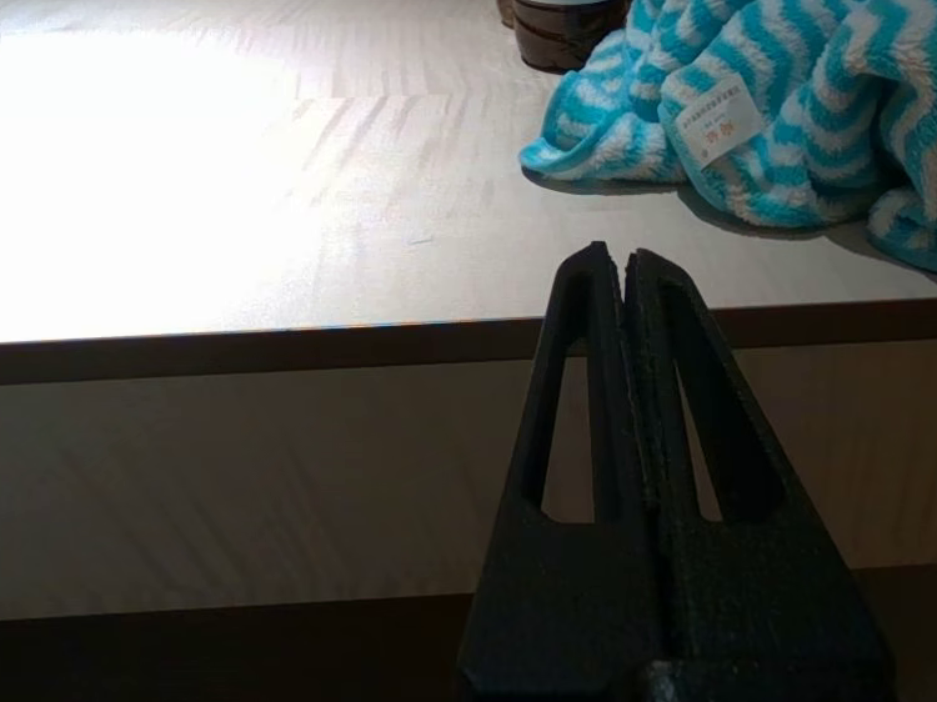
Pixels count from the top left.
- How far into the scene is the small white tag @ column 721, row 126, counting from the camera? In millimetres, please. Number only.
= 310
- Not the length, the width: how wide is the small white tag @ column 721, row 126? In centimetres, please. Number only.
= 3.0
